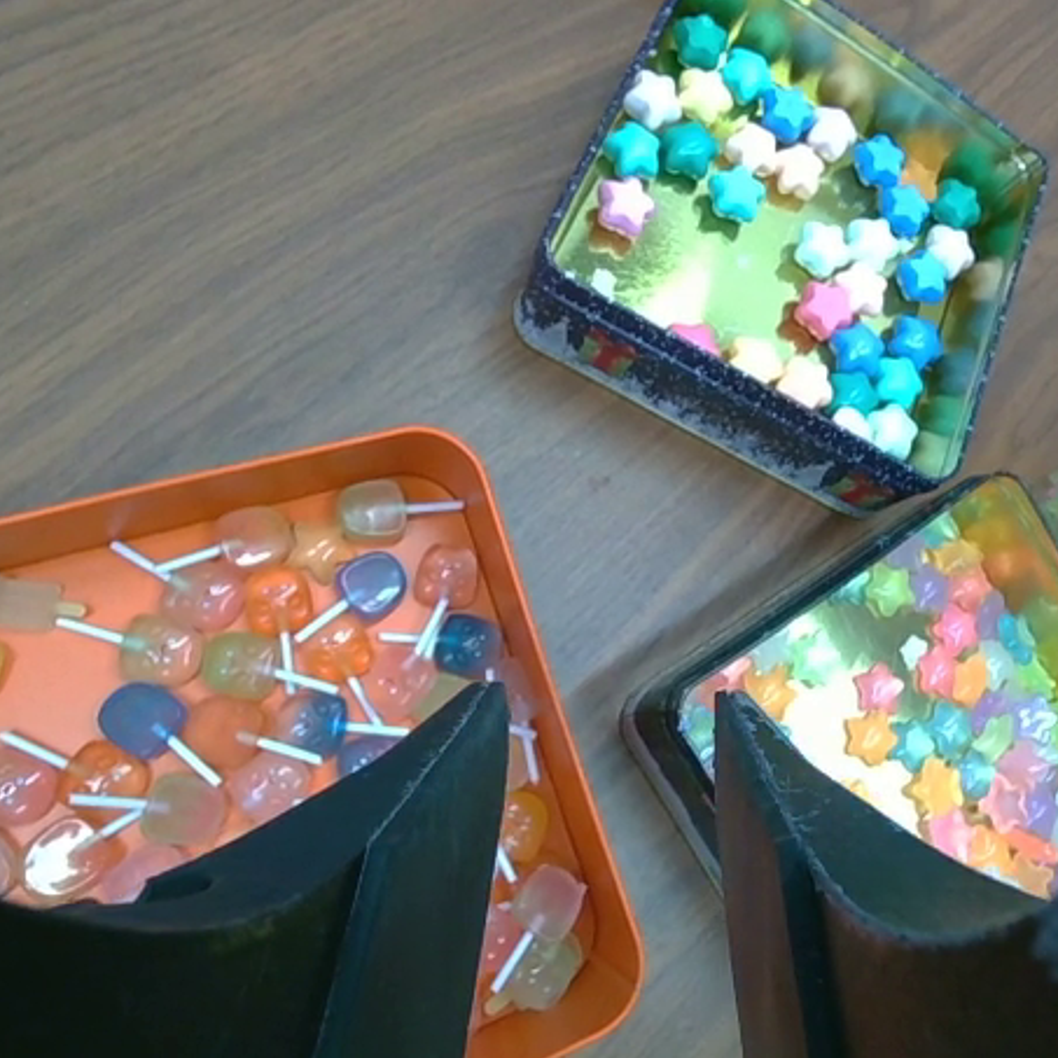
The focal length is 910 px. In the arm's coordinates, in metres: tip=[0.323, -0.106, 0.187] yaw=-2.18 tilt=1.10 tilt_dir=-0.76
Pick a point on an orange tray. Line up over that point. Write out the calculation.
Orange tray: at (61, 676)
Where the gripper would land: (479, 740)
Offset right in the picture: about -0.127 m
Offset up in the picture: about 0.016 m
Picture right, in the arm's axes = (cos(yaw), sin(yaw)) = (cos(-2.18), sin(-2.18)) = (-0.572, -0.820)
Picture up, in the arm's axes = (-sin(yaw), cos(yaw)) = (0.820, -0.572)
Move = offset right * picture right + offset up * picture up = -0.127 * (-0.572, -0.820) + 0.016 * (0.820, -0.572) = (0.086, 0.095) m
Goal = tip + move = (0.323, -0.106) + (0.086, 0.095) = (0.409, -0.011) m
Distance to move = sqrt(0.086^2 + 0.095^2) = 0.128 m
Already lined up (within 0.02 m)? 0.128 >= 0.02, so no
